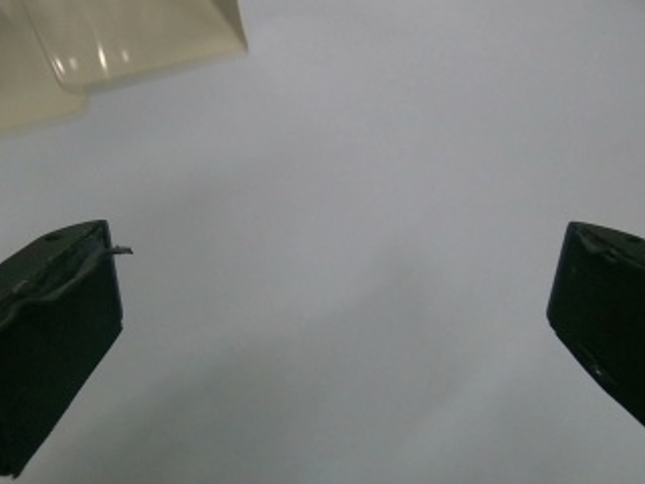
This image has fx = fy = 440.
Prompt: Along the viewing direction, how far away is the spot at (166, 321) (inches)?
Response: 5.6 in.

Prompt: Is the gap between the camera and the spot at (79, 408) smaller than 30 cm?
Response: yes

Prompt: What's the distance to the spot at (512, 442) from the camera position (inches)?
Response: Its depth is about 5.5 in.

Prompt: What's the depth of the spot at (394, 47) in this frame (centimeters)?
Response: About 23.4 cm from the camera.

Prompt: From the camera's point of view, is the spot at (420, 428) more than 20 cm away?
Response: no

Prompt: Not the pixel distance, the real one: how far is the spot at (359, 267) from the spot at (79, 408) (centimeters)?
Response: About 10.1 cm apart.

